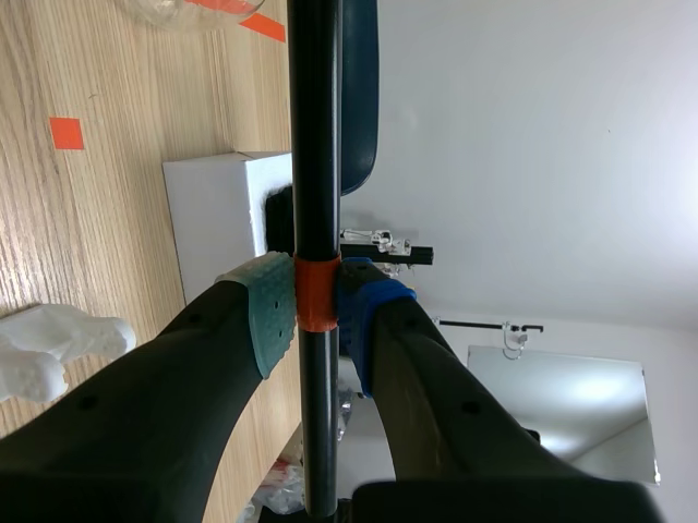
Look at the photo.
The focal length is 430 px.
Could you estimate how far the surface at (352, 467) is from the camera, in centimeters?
235 centimeters.

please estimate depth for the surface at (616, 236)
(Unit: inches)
71 inches.

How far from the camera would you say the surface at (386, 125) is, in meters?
It's 1.56 meters away.

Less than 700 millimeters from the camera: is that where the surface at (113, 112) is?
yes

